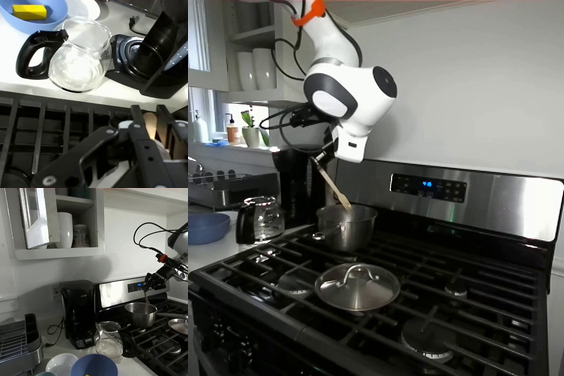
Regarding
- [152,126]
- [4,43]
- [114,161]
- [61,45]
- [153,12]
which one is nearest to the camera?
[114,161]

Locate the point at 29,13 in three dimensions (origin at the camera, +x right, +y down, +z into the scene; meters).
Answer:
(-0.170, -0.213, 0.533)

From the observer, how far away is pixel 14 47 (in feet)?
1.607

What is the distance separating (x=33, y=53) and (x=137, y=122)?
29.0 cm

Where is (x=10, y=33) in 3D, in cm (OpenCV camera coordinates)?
(-20.8, -15.1, 50.7)

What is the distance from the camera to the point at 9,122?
0.364 metres

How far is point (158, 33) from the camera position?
1.760 ft

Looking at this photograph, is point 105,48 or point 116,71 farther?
point 116,71

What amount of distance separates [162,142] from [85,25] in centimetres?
32.6

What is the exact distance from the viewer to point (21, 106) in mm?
399

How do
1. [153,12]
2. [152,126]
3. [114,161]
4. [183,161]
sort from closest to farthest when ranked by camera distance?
[183,161] → [114,161] → [152,126] → [153,12]

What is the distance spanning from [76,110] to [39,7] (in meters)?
0.313

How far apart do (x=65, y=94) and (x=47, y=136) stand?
109 mm

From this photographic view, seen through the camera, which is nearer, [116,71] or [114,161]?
[114,161]

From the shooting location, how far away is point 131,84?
52.7cm

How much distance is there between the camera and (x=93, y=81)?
0.497m

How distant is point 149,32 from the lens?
0.560 m

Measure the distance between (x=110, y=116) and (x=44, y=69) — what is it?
179mm

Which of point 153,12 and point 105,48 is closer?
point 105,48

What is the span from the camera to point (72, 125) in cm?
42.7

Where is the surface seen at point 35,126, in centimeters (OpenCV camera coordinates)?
(-12.0, 6.8, 41.1)

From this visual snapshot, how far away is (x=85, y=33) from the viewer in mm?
398

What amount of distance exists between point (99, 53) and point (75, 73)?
0.421ft
